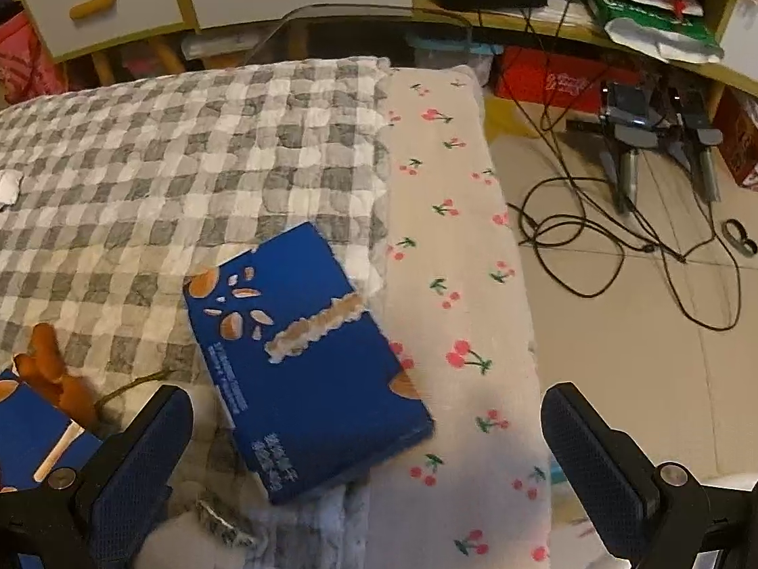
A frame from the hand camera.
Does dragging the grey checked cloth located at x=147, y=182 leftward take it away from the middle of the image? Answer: Yes.
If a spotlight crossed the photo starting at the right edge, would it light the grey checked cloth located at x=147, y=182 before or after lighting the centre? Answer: After.
